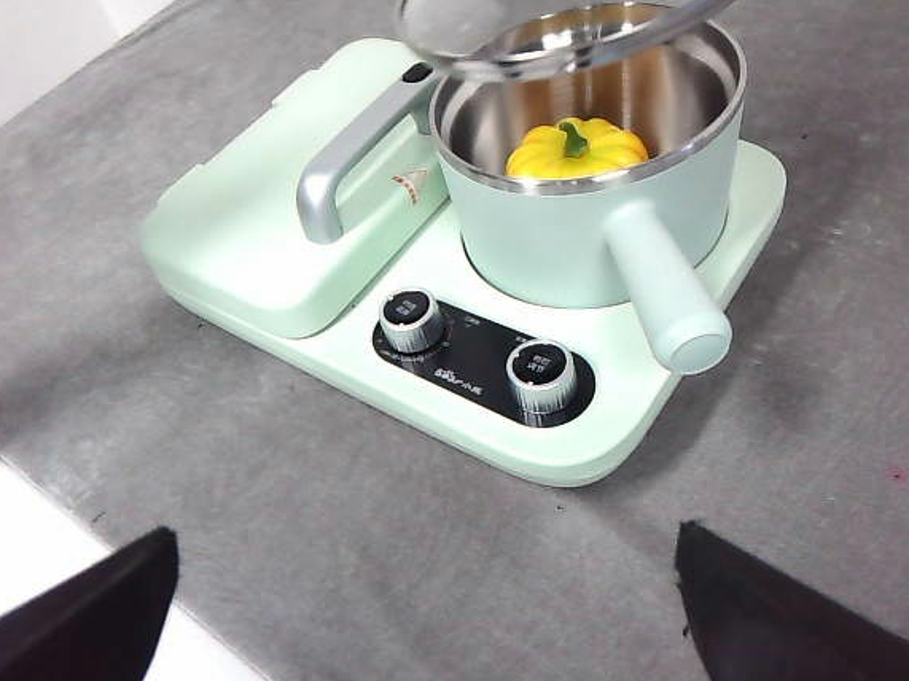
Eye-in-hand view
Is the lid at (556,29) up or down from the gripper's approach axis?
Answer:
up
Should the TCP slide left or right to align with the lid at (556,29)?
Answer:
right
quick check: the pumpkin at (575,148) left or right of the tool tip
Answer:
right
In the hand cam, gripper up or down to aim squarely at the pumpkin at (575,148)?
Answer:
up
